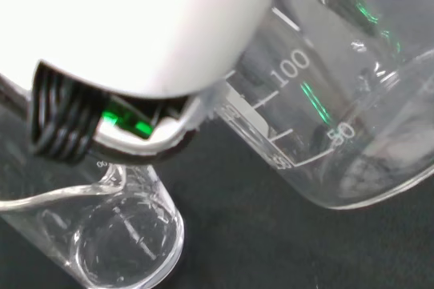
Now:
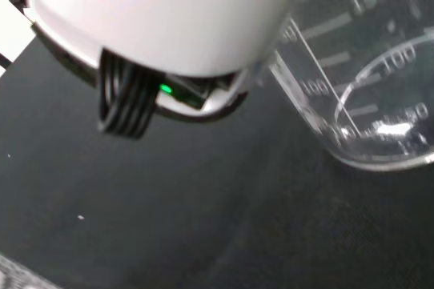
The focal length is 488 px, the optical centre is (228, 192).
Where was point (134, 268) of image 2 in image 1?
[182, 177]
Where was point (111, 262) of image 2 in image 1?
[160, 167]
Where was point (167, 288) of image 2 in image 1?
[210, 196]
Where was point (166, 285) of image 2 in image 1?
[208, 193]
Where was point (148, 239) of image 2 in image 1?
[191, 160]
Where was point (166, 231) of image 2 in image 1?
[205, 158]
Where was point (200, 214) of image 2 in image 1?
[232, 154]
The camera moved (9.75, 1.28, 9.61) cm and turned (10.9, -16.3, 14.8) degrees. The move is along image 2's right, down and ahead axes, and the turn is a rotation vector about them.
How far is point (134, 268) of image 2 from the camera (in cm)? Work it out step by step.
In image 1: (182, 177)
Lens distortion: small
Without the rotation = (182, 177) rotated by (-10.9, 16.3, -14.8) degrees = (331, 265)
Disparity in x = 331 - 134 = 197 px
Pixels from centre = 331 - 228 = 103 px
Depth = (focal length * move right - pixels from centre * move ahead) / disparity = (488 * 9.75 - 103 * 9.61) / 197 = (4758 - 989.83) / 197 = 3768.17 / 197 = 19.1 cm
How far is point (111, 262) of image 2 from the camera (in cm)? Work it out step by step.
In image 1: (160, 167)
Lens distortion: small
Without the rotation = (160, 167) rotated by (-10.9, 16.3, -14.8) degrees = (307, 260)
Disparity in x = 307 - 111 = 196 px
Pixels from centre = 307 - 228 = 79 px
Depth = (focal length * move right - pixels from centre * move ahead) / disparity = (488 * 9.75 - 79 * 9.61) / 196 = (4758 - 759.19) / 196 = 3998.81 / 196 = 20.4 cm
